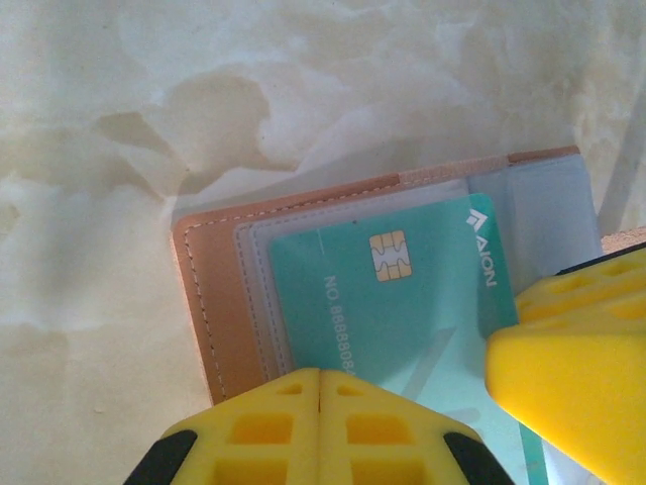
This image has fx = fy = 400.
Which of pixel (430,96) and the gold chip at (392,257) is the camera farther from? Pixel (430,96) is farther.
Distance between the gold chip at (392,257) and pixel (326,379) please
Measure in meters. Roughly 0.030 meters in a straight line.
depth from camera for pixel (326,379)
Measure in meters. Roughly 0.084 meters from the viewpoint.
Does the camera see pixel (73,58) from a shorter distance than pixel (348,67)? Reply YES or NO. YES
